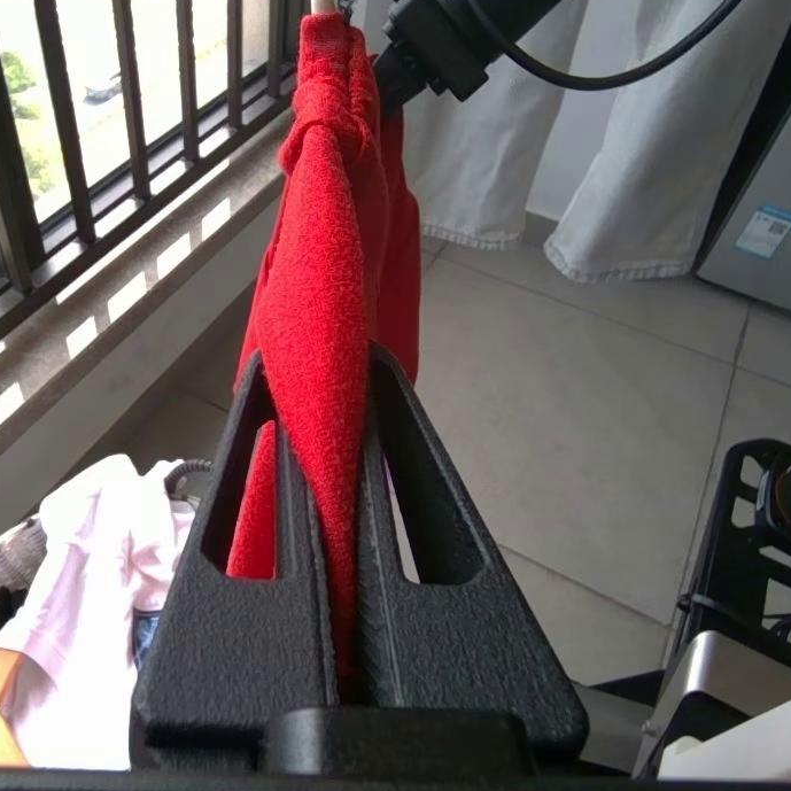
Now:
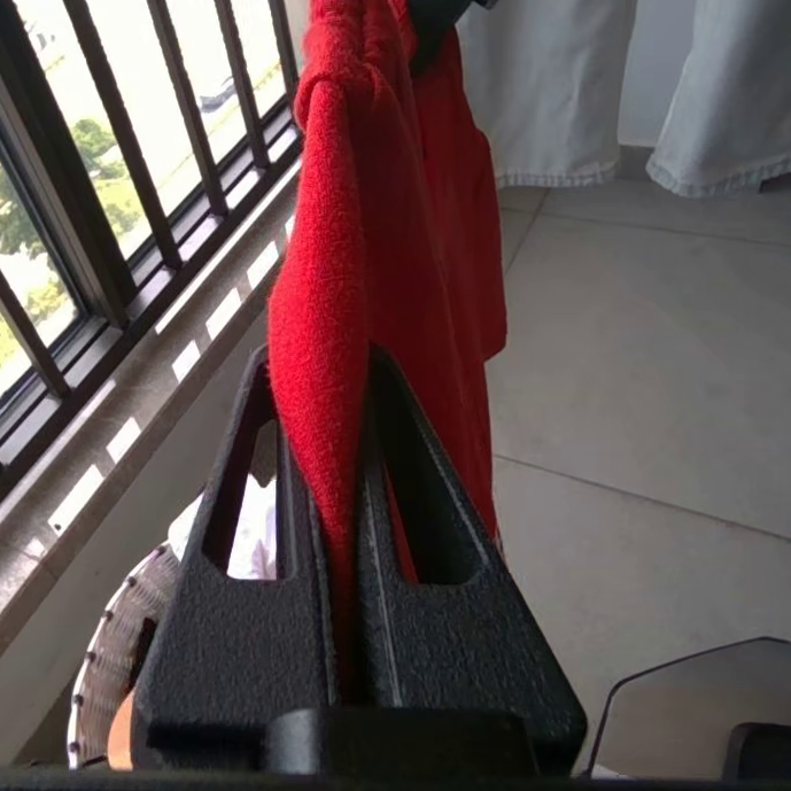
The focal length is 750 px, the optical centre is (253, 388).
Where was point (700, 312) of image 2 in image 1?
[560, 377]
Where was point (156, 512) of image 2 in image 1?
[28, 482]
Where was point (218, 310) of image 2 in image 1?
[122, 292]
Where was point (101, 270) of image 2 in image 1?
[12, 226]
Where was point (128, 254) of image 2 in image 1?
[42, 217]
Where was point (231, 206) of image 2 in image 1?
[154, 191]
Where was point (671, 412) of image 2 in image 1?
[519, 463]
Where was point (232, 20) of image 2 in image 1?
[189, 11]
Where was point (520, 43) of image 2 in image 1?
[452, 105]
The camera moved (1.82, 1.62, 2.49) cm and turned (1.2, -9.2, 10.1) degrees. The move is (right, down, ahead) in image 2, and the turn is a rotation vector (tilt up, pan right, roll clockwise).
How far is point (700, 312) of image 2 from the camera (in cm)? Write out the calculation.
Match in image 1: (560, 377)
Lens distortion: small
With the camera's turn undone = (560, 377) rotated by (-1.2, 9.2, -10.1) degrees = (705, 323)
Shift in y = 323 − 312 = 11 px
Pixels from centre = 323 − 388 = -65 px
Depth = (focal length × move down − pixels from centre × move ahead) / shift = (750 × 1.62 − (-65) × 2.49) / 11 = (1215 − (-161.85)) / 11 = 1376.85 / 11 = 125.2 cm
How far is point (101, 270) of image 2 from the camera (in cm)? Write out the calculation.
Match in image 1: (12, 226)
Lens distortion: small
With the camera's turn undone = (12, 226) rotated by (-1.2, 9.2, -10.1) degrees = (118, 281)
Shift in x = 118 − 101 = 17 px
Pixels from centre = 118 − 253 = -135 px
Depth = (focal length × move right − pixels from centre × move ahead) / shift = (750 × 1.82 − (-135) × 2.49) / 17 = (1365 − (-336.15)) / 17 = 1701.15 / 17 = 100.1 cm
